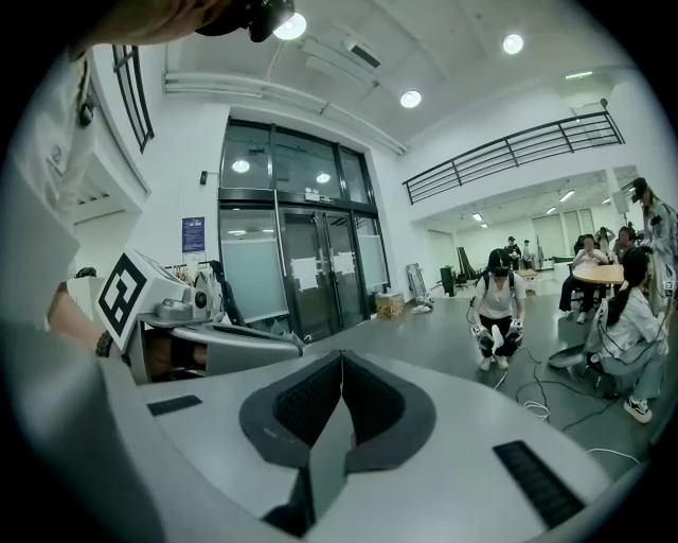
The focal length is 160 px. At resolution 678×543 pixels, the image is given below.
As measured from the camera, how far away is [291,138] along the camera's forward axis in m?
2.982

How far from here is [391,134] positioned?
12.995ft

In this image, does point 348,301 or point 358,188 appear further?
point 358,188

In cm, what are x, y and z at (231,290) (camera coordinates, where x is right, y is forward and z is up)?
(-135.6, 172.8, -22.2)

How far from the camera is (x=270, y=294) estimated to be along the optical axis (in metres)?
2.472

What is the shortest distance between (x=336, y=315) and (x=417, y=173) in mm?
4765

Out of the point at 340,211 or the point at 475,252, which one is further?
the point at 475,252

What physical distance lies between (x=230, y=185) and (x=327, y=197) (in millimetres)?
1868

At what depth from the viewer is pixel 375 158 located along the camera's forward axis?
3980 mm

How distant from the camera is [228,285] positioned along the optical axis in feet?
5.570

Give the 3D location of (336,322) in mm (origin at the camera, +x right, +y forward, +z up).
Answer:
(-118, 3115, -1021)

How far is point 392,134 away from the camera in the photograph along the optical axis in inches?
156.14

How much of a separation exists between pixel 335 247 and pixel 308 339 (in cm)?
186.3

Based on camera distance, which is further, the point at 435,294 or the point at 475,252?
the point at 475,252

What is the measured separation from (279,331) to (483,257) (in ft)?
27.259

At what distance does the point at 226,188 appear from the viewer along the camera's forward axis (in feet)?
6.770

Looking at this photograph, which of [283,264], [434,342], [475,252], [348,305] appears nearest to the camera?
[434,342]

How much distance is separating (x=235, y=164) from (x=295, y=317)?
2954 mm

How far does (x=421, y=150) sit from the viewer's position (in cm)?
404.1

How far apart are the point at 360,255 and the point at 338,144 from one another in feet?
10.076

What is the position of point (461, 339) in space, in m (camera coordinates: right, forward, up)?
(1.711, 1.890, -0.977)

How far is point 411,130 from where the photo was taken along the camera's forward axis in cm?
381.9

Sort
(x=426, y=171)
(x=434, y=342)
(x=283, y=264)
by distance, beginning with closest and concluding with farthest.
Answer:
(x=434, y=342), (x=283, y=264), (x=426, y=171)
